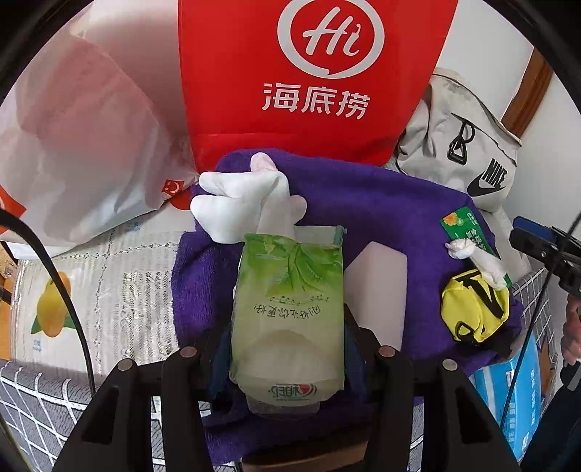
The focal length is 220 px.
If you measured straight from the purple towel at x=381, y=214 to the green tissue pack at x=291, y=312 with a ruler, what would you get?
17.2 centimetres

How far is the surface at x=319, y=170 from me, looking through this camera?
19.8 centimetres

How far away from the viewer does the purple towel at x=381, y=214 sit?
21.8 centimetres

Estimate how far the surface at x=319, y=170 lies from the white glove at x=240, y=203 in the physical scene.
11.4 centimetres

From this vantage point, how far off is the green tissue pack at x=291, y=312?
9.3 centimetres

